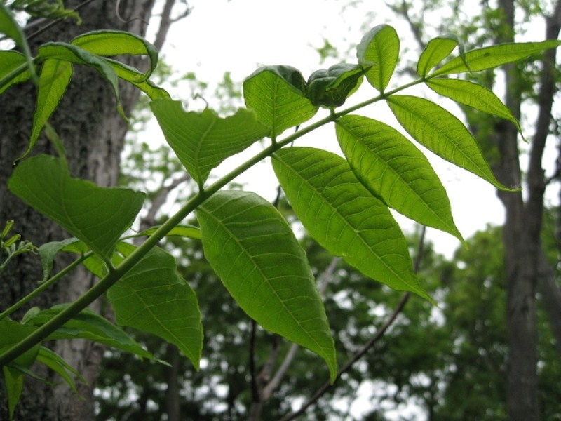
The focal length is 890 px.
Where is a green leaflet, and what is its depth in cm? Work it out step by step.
Pixel: (266, 269)
Endpoints: (214, 195), (336, 375)
Span in the image = √((336 - 214)² + (375 - 195)²) = 217 px
Physical span ≈ 9.3 cm
Depth = focal length × physical span / span in the image = 890 × 9.3 / 217 = 38.1 cm
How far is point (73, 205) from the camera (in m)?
0.320
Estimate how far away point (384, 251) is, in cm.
40.0
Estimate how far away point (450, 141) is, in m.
0.401
